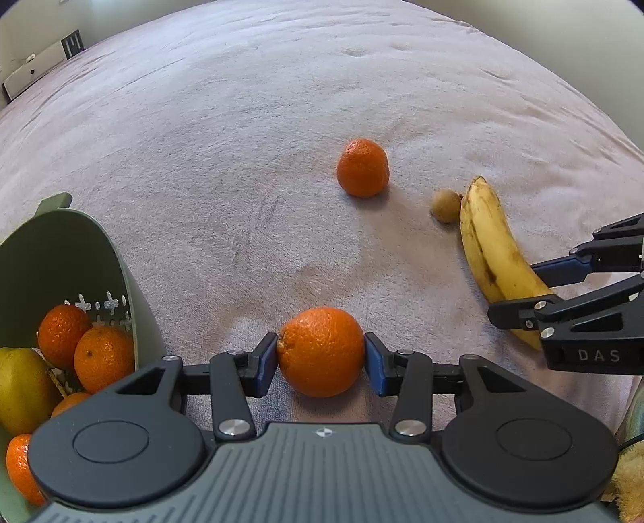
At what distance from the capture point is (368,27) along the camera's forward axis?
50.3 centimetres

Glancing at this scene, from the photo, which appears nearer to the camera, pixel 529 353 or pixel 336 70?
pixel 529 353

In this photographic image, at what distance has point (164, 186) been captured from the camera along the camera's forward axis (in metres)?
0.240

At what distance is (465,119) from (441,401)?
310 mm

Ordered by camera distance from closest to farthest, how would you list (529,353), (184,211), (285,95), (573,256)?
(573,256) < (529,353) < (184,211) < (285,95)

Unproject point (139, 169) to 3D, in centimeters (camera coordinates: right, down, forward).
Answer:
(-18.9, -10.2, 25.5)

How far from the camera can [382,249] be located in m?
0.207

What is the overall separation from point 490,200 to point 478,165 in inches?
3.81

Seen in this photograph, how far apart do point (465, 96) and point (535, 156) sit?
132 mm

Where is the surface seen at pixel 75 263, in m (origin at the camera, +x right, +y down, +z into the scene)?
(-0.170, -0.004, 0.154)

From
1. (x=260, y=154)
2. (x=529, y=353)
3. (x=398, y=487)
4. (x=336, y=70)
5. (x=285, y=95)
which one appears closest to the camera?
(x=398, y=487)

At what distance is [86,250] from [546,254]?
0.343 metres

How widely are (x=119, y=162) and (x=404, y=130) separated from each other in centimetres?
31.2

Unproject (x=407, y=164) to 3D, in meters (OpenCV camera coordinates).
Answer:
(0.075, -0.094, 0.250)

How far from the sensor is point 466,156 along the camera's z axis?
10.21 inches

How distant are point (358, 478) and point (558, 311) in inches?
4.77

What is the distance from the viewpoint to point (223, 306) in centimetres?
18.6

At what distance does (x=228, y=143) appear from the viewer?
10.50 inches

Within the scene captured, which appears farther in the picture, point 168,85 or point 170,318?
point 168,85

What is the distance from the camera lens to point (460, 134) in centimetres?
27.9

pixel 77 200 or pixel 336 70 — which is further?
pixel 336 70

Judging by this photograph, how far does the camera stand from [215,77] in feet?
1.178

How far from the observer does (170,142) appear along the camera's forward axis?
0.275 meters
